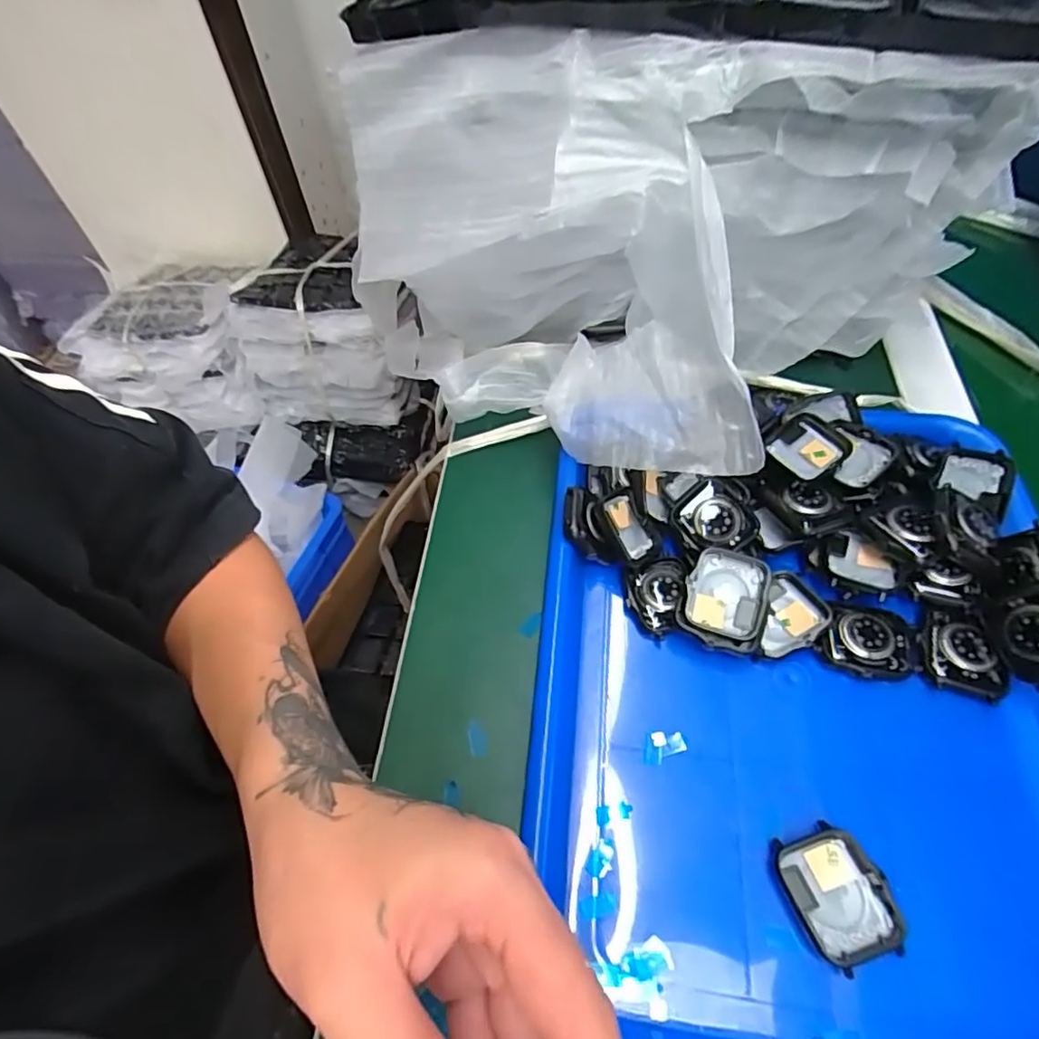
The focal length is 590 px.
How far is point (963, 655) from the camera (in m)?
0.282
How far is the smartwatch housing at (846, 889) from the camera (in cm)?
24.6
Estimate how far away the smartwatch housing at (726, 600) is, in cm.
30.3
